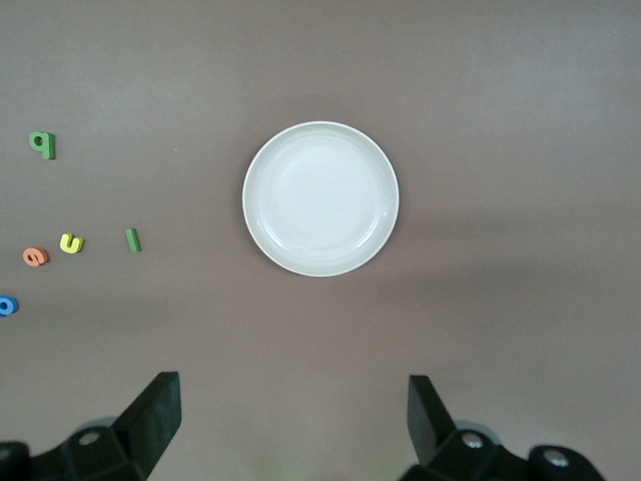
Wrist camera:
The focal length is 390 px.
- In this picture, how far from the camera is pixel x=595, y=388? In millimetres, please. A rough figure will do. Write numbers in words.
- five hundred ninety-four millimetres
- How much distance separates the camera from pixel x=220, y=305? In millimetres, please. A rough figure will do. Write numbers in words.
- five hundred forty-seven millimetres
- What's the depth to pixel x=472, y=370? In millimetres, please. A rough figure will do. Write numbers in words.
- five hundred eighty-one millimetres
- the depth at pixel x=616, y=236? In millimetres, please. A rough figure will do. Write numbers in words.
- five hundred forty millimetres
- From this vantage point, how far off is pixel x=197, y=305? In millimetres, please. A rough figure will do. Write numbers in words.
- five hundred forty-six millimetres
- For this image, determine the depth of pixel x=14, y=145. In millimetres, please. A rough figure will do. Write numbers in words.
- four hundred eighty-six millimetres
